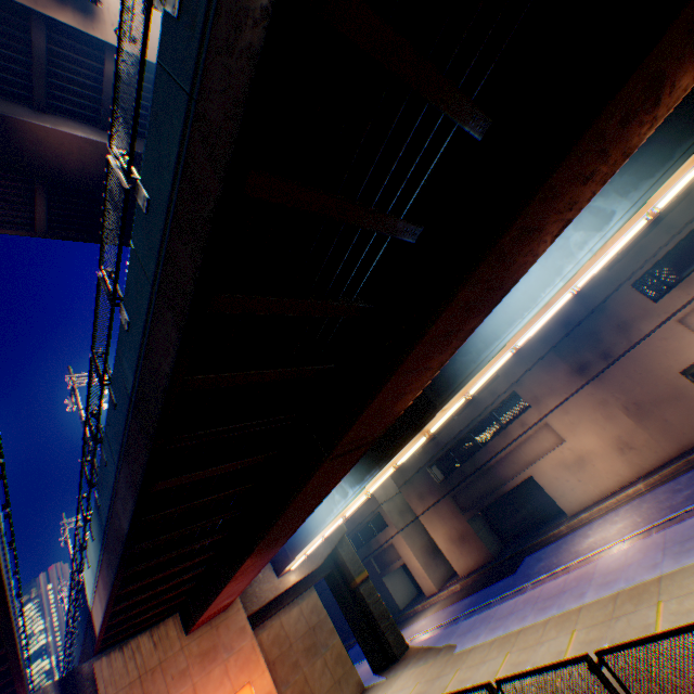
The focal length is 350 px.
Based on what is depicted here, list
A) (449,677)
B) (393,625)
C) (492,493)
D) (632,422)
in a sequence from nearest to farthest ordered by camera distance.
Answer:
(449,677), (632,422), (393,625), (492,493)

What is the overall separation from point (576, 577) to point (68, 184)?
1051 inches

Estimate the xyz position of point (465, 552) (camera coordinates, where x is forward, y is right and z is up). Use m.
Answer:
(29.86, 10.22, -17.68)

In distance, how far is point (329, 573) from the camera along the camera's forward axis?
2456 cm

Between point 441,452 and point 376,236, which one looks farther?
point 441,452

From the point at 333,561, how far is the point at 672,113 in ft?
90.9

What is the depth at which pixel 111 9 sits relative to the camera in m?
11.5

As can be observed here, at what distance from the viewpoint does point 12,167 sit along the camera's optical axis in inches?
508

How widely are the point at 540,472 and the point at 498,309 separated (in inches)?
791

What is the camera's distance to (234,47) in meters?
3.40

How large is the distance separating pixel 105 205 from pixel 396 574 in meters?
43.0

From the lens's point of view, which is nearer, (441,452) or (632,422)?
(632,422)

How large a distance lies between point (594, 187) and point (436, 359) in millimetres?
4053

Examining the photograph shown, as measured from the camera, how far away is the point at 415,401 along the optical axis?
42.3 feet

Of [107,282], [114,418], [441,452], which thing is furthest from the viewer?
[441,452]

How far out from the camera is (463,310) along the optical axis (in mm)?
6367

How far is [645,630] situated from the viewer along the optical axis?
30.4 ft

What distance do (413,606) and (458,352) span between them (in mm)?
32204

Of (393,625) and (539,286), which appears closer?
(539,286)

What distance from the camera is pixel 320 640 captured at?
21.9m

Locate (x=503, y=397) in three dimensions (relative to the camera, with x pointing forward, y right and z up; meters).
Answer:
(26.45, 11.95, -3.84)

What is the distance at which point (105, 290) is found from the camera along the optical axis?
23.6ft

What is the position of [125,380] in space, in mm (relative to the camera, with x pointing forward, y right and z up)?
(7297, -4663, -695)
